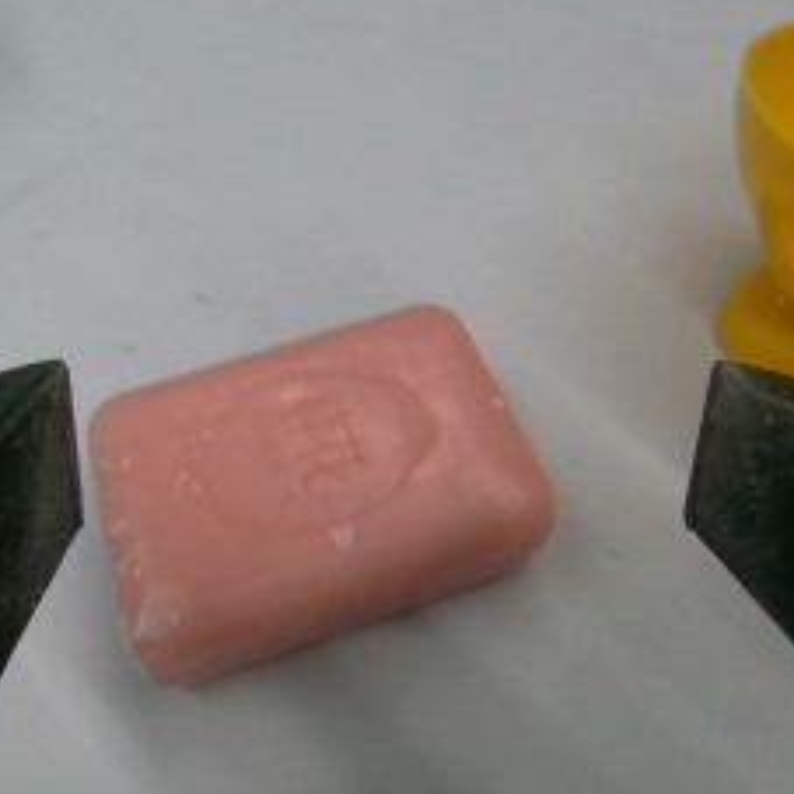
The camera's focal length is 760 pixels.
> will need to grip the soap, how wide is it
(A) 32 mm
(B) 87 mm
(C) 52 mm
(C)
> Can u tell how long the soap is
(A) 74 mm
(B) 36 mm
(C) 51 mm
(A)
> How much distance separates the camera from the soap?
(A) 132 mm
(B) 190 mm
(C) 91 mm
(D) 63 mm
(A)
